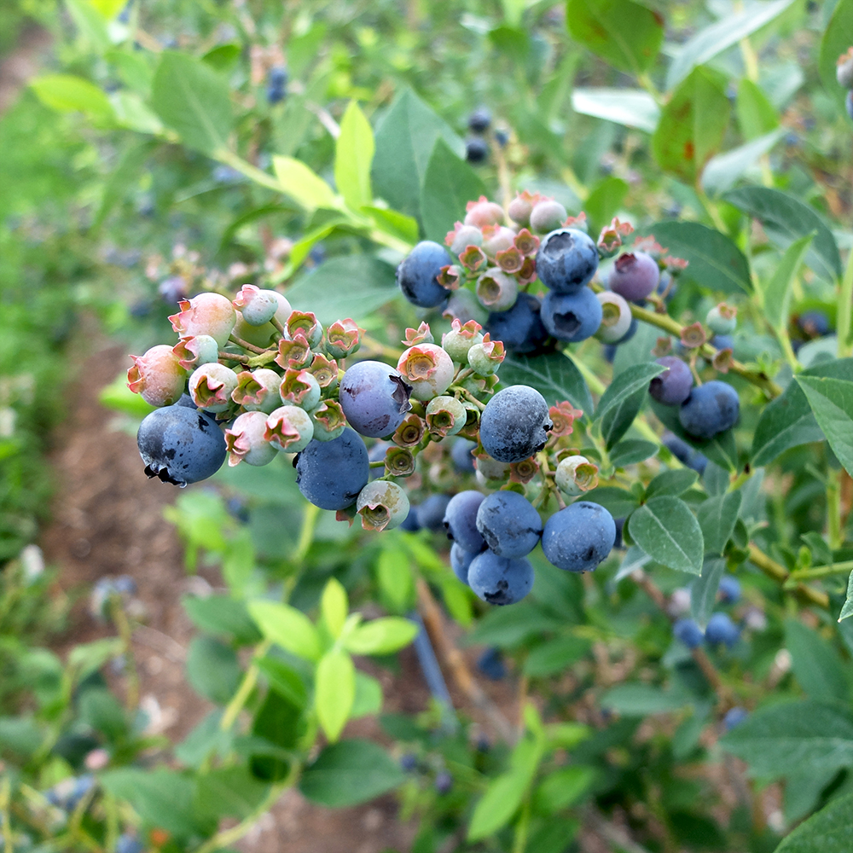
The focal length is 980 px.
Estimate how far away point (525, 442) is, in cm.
17.8
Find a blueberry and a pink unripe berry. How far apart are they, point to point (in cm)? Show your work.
Blueberry: pixel (180, 444), depth ≈ 17.8 cm
Pink unripe berry: pixel (157, 376), depth ≈ 17.9 cm
Offset in the image plane ≈ 1.3 cm
Depth offset = 17.9 − 17.8 = 0.1 cm
Distance = √(offset in the image plane² + depth offset²) = √(1.3² + 0.1²) = 1.3 cm
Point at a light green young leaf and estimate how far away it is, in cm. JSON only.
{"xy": [354, 158], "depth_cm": 27.9}
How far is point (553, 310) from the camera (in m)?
0.212
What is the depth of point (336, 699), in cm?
31.1
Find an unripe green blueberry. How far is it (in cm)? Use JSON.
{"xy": [382, 506], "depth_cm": 18.3}
